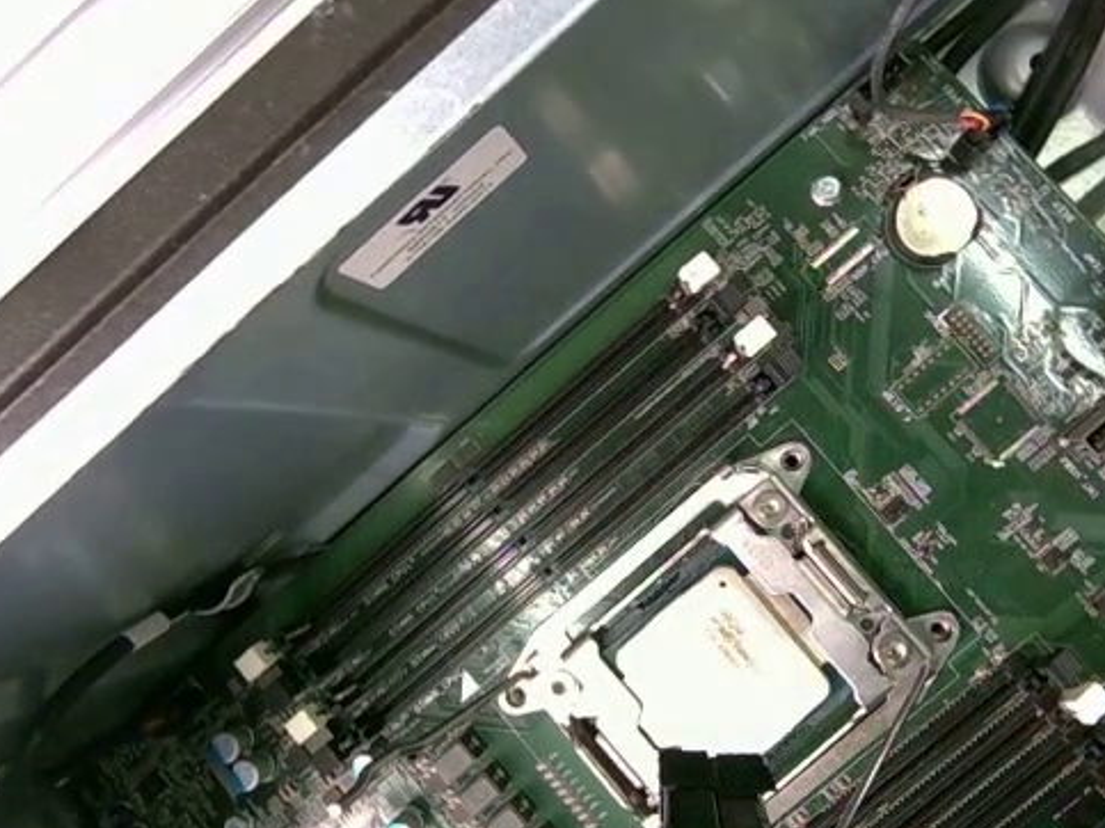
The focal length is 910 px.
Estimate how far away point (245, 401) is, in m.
0.139
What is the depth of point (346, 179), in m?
0.090
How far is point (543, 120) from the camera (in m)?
0.128
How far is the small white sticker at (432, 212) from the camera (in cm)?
13.1
